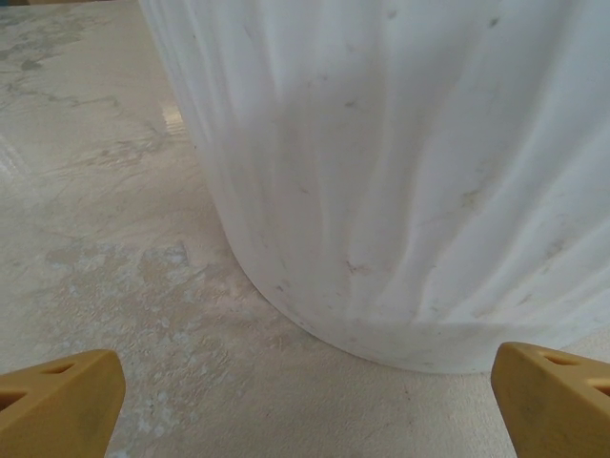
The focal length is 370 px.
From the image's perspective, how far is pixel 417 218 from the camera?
3.18 inches

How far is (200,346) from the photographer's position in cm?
16.1

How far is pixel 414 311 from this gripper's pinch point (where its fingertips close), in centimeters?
3.9

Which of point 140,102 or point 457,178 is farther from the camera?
point 140,102

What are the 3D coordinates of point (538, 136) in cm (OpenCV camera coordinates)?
(3.9, -1.5, 6.1)

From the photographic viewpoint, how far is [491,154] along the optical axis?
6.5 centimetres

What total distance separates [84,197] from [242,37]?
0.629 ft

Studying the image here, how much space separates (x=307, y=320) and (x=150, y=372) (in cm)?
7.0

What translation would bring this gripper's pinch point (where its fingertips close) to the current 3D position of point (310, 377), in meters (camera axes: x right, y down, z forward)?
(0.003, 0.028, 0.060)

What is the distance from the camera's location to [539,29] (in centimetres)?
5.0

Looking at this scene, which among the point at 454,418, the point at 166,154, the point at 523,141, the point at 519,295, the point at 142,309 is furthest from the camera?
the point at 166,154

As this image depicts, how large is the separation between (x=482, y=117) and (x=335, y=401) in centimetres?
12.4

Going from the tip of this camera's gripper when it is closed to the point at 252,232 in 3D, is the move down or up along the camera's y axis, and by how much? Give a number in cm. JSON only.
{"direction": "up", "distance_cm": 3.2}

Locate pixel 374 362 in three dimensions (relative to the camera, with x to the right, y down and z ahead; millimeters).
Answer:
(31, 57, 156)

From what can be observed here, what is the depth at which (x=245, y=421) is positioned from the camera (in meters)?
0.14

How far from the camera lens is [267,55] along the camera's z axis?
66mm

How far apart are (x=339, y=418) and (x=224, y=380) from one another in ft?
0.16

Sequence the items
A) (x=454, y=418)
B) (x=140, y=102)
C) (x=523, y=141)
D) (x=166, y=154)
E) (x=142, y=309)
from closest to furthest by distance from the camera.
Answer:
(x=523, y=141) < (x=454, y=418) < (x=142, y=309) < (x=166, y=154) < (x=140, y=102)

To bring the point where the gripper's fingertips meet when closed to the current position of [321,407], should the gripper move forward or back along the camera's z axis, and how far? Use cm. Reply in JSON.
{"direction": "forward", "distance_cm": 5.2}

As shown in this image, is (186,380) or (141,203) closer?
(186,380)

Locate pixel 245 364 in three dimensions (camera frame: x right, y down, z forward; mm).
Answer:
(-24, 58, 157)

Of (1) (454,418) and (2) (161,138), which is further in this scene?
(2) (161,138)

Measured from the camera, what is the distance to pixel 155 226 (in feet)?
0.67

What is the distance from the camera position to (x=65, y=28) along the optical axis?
14.00 inches

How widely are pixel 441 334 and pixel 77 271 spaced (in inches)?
6.76

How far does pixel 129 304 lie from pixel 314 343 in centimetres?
8.9

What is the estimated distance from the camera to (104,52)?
32.7 cm
